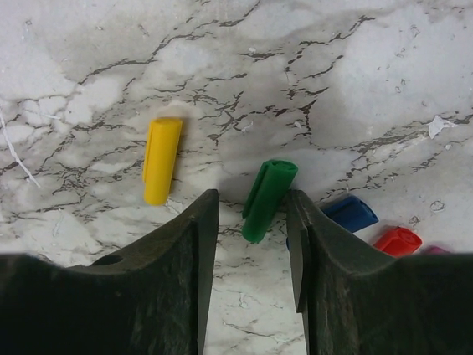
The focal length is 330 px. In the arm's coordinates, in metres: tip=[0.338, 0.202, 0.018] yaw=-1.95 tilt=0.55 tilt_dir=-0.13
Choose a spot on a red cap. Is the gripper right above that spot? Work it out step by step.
Red cap: at (398, 242)
Going straight down, the gripper lands at: (252, 196)
Offset right in the image ≈ 0.065 m
Offset up in the image ≈ -0.016 m
Image right, in the arm's axes = (cos(yaw), sin(yaw)) = (cos(-1.95), sin(-1.95)) = (-0.370, -0.929)
Image up, in the arm's axes = (-sin(yaw), cos(yaw)) = (0.929, -0.370)
Move = offset right × image right + offset up × image up = 0.065 × (-0.370, -0.929) + (-0.016) × (0.929, -0.370) = (-0.039, -0.054) m
New position = tip + move = (0.338, 0.202) + (-0.039, -0.054) = (0.299, 0.148) m
Length of the move = √((-0.039)² + (-0.054)²) = 0.067 m
Lined up (within 0.02 m)? 0.067 ≥ 0.02, so no
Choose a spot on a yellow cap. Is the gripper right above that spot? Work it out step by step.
Yellow cap: at (164, 129)
Going straight down, the gripper lands at: (252, 196)
Offset right in the image ≈ -0.035 m
Offset up in the image ≈ 0.032 m
Image right, in the arm's axes = (cos(yaw), sin(yaw)) = (cos(-1.95), sin(-1.95)) = (-0.370, -0.929)
Image up, in the arm's axes = (-sin(yaw), cos(yaw)) = (0.929, -0.370)
Move = offset right × image right + offset up × image up = -0.035 × (-0.370, -0.929) + 0.032 × (0.929, -0.370) = (0.043, 0.021) m
New position = tip + move = (0.338, 0.202) + (0.043, 0.021) = (0.381, 0.223) m
Length of the move = √(0.043² + 0.021²) = 0.048 m
Lined up (within 0.02 m)? 0.048 ≥ 0.02, so no
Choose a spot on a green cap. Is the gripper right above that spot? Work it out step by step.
Green cap: at (276, 175)
Going straight down, the gripper lands at: (252, 196)
Offset right in the image ≈ 0.011 m
Offset up in the image ≈ 0.013 m
Image right, in the arm's axes = (cos(yaw), sin(yaw)) = (cos(-1.95), sin(-1.95)) = (-0.370, -0.929)
Image up, in the arm's axes = (-sin(yaw), cos(yaw)) = (0.929, -0.370)
Move = offset right × image right + offset up × image up = 0.011 × (-0.370, -0.929) + 0.013 × (0.929, -0.370) = (0.008, -0.015) m
New position = tip + move = (0.338, 0.202) + (0.008, -0.015) = (0.346, 0.187) m
Length of the move = √(0.008² + (-0.015)²) = 0.017 m
Lined up (within 0.02 m)? 0.017 < 0.02, so yes
